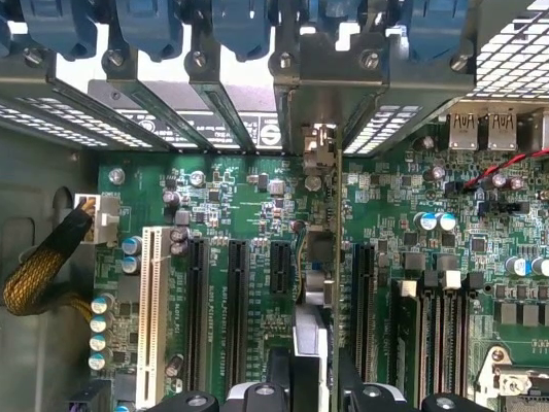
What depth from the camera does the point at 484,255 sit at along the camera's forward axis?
0.199 meters

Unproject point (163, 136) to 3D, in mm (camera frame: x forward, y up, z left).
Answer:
(174, 30, 48)

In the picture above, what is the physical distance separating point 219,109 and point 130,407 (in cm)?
15.9

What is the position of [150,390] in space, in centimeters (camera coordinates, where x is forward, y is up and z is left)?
(19.0, -8.7, 5.8)

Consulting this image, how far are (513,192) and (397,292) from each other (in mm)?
77

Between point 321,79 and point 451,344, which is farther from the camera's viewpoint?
point 451,344

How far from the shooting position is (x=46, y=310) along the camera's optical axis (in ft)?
0.562

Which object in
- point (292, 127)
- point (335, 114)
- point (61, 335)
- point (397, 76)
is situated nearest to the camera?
point (397, 76)

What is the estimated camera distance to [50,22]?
0.280 ft

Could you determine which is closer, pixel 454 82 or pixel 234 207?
pixel 454 82

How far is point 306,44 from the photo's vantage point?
94 millimetres

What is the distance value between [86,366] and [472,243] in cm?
20.8

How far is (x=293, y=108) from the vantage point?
11.6 centimetres

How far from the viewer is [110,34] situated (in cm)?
9.6

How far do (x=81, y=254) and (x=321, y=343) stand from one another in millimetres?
131

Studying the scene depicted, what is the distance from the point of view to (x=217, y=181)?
0.206 m

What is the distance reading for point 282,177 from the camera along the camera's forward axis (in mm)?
205
